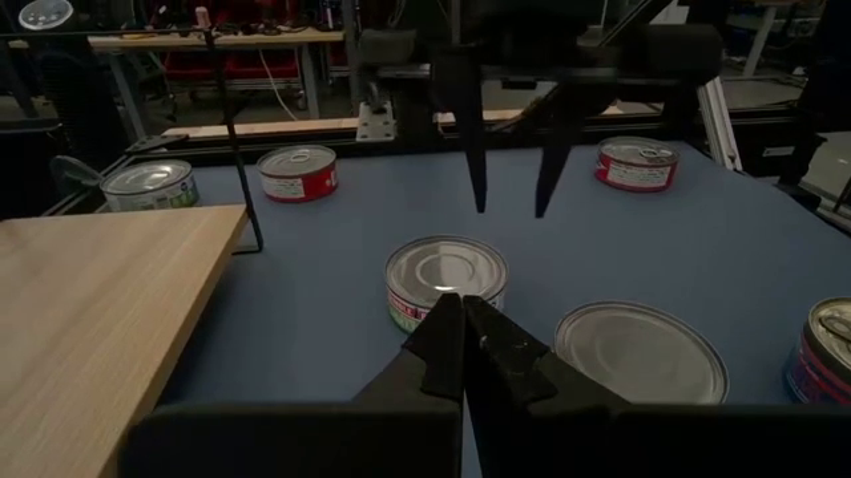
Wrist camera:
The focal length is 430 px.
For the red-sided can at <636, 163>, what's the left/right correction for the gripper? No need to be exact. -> right 21 centimeters
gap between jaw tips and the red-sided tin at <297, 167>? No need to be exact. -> ~39 centimeters
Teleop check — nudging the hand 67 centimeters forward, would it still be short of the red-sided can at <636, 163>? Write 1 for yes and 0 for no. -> 0
